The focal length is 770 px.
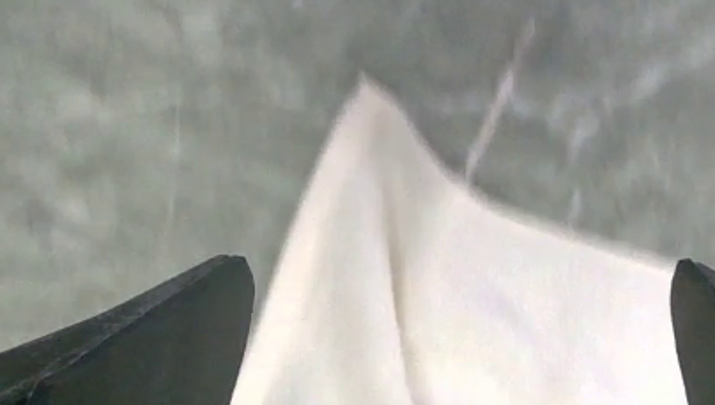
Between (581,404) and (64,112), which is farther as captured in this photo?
(581,404)

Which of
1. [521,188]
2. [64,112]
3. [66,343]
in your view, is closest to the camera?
[66,343]

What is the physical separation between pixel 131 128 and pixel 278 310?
91 mm

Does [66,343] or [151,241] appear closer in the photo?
[66,343]

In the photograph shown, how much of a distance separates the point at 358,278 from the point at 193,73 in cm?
10.5

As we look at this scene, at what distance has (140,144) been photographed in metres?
0.311

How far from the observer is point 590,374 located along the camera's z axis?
0.342m

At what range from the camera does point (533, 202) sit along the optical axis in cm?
33.6

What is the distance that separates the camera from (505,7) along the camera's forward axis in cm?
33.2

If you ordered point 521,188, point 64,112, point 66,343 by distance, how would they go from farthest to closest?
point 521,188
point 64,112
point 66,343

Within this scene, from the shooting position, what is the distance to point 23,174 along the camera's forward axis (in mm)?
305

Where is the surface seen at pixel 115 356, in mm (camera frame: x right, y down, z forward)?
(-30, 19, 103)

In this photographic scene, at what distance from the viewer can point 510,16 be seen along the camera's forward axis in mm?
333

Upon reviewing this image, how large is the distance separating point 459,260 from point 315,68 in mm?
102

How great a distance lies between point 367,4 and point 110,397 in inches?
9.77

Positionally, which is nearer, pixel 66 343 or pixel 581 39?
pixel 66 343

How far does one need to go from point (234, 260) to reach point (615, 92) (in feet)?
0.819

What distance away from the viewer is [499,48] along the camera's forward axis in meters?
0.332

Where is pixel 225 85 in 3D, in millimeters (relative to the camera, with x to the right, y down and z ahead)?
(-51, -47, 315)

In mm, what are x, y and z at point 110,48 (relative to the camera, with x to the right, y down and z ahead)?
(-92, -59, 309)

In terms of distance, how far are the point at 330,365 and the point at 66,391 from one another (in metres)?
0.237

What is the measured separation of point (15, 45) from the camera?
0.997 feet

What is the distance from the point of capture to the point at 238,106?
12.45 inches
